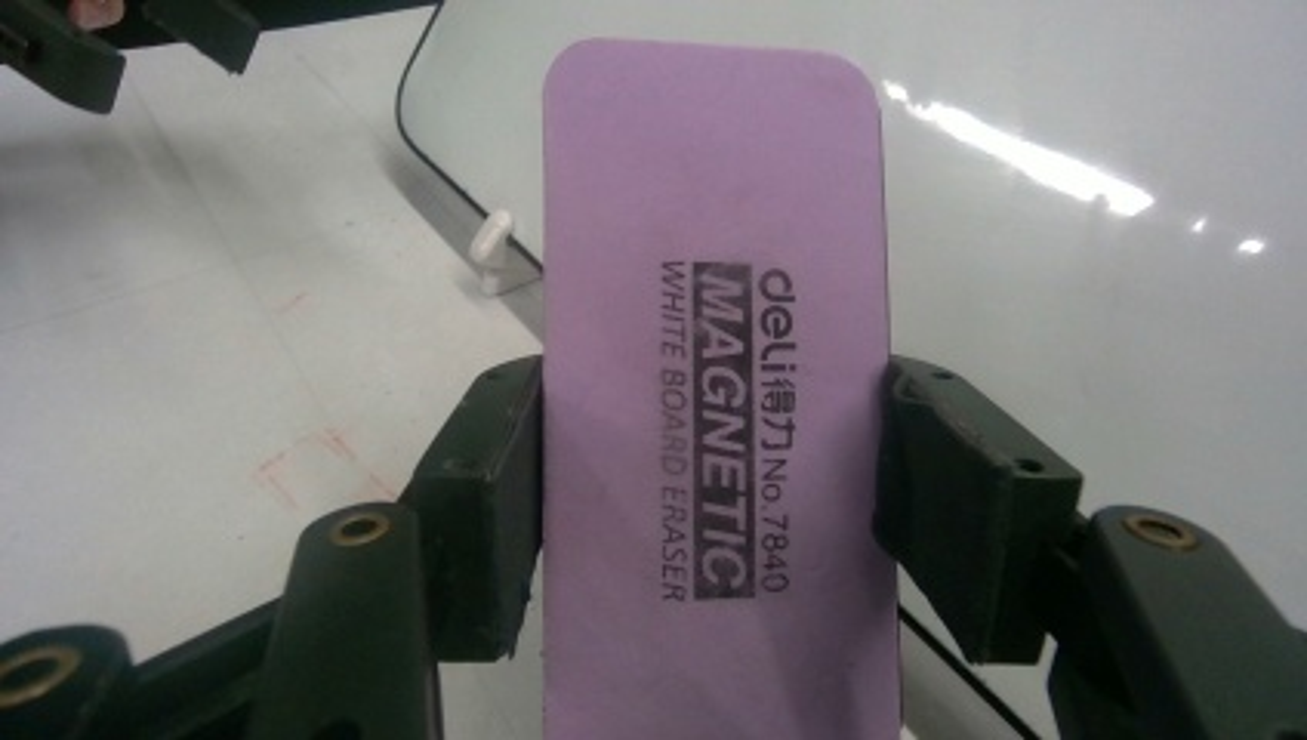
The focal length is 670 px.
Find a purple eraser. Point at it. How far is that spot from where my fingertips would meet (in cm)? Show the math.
Where the fingertips would meet: at (705, 408), depth ≈ 11.2 cm
Purple eraser: at (722, 627), depth ≈ 8.7 cm
Ahead = object depth − fingertip depth = 8.7 − 11.2 = -2.5 cm
Right of the fingertips ≈ 0.0 cm
Down from the fingertips ≈ 2.7 cm
Total distance = √(ahead² + right² + down²) = √((-2.5)² + 0.0² + 2.7²) = 3.7 cm
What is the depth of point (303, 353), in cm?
24.9
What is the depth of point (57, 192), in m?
0.305
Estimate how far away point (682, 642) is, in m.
0.086
